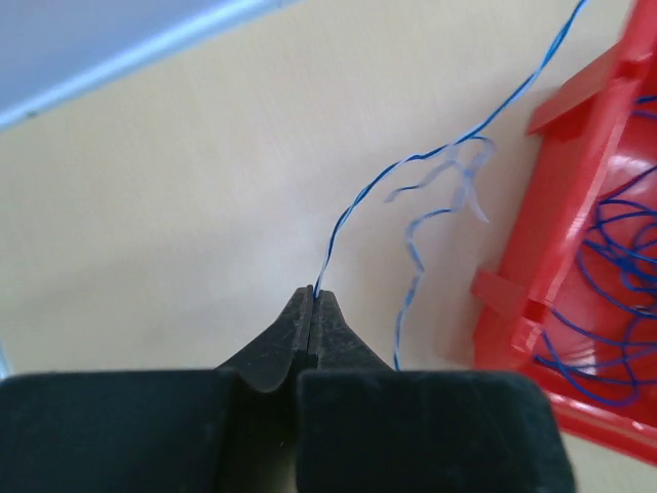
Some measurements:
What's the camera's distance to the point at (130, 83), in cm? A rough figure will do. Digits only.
23
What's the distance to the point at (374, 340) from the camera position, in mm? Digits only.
228
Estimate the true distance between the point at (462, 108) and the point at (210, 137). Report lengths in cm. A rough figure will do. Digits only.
14
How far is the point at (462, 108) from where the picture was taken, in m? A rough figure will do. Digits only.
0.22
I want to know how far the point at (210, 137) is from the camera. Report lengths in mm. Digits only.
231
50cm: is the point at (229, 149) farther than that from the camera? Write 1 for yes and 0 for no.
0
